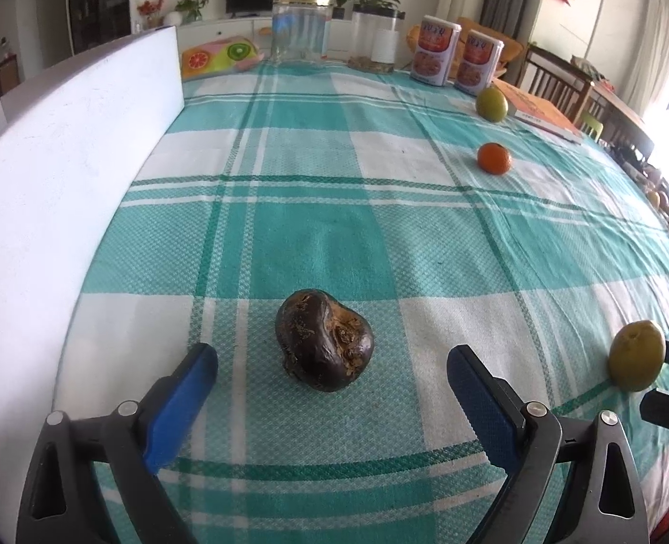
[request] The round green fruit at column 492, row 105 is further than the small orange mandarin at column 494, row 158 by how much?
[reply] approximately 0.091m
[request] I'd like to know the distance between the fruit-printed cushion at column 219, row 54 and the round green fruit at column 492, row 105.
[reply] approximately 0.394m
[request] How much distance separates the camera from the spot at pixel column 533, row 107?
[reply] approximately 0.395m
